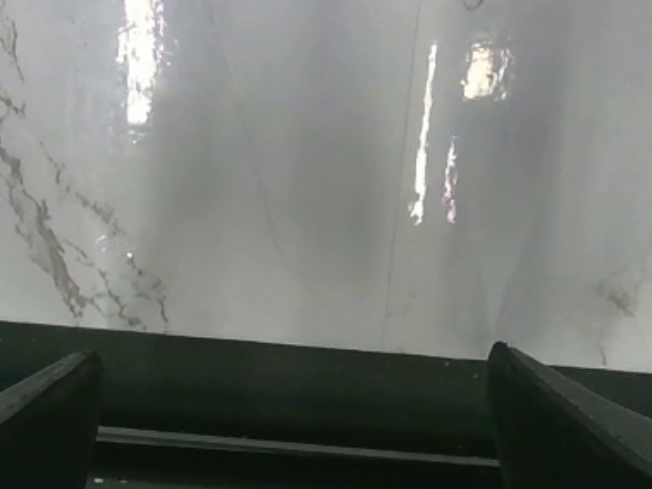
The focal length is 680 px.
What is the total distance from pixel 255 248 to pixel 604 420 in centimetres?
7.8

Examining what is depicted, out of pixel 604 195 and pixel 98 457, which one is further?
pixel 98 457

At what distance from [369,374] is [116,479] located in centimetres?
7.0

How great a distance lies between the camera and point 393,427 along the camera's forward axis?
0.542 feet

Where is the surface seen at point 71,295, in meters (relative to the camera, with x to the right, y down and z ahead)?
(-0.059, 0.012, 0.153)

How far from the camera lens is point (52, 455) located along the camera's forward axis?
116mm

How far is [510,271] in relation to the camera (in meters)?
0.149

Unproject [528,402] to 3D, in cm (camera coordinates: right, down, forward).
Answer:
(3.8, 2.9, 12.5)

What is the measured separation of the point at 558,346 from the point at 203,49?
101mm

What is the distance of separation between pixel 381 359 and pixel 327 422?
0.89 inches

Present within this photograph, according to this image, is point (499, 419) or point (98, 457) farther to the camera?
point (98, 457)

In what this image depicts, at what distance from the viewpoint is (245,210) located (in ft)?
0.480

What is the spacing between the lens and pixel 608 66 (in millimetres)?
137

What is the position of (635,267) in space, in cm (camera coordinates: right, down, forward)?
(6.7, 0.5, 14.9)

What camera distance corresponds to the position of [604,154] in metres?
0.142

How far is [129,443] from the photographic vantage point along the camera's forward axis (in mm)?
168

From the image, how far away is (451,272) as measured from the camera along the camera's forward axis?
0.150 metres

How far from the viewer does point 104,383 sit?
15.5 centimetres

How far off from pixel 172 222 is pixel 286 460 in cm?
6.8

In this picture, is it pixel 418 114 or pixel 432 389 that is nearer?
pixel 418 114
